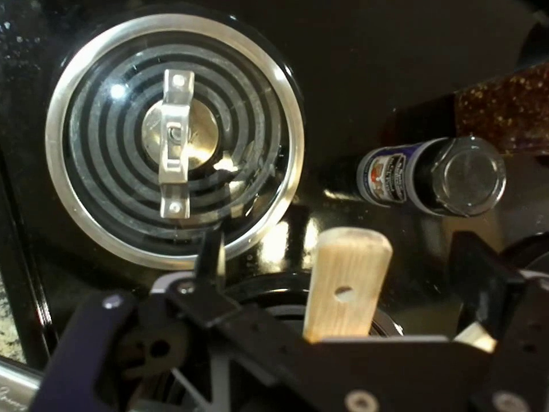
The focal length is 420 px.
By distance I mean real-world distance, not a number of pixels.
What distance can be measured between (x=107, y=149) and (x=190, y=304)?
0.218m

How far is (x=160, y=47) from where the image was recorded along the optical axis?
288 millimetres

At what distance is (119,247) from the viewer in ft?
0.974

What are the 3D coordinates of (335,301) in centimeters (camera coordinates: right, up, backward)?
(2.1, -3.4, -14.8)

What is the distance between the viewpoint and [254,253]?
33.4 cm

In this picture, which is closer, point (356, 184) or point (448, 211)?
point (448, 211)

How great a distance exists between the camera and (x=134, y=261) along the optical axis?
29.9cm

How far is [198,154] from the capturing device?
0.301m

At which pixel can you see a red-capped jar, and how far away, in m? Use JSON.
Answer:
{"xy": [526, 106], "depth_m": 0.270}

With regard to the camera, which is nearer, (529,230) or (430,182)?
(430,182)

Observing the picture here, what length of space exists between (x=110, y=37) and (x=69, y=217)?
0.129 meters

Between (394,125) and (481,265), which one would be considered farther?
(394,125)

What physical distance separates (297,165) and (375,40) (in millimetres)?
123

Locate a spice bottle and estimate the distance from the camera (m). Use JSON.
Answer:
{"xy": [429, 178], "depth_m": 0.233}

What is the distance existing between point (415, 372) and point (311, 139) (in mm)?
262

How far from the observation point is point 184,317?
4.23 inches

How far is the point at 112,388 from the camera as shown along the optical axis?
0.084m

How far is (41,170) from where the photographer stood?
0.963ft

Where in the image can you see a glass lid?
(80, 197)

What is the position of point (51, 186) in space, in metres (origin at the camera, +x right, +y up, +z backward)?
(-0.160, 0.014, -0.296)
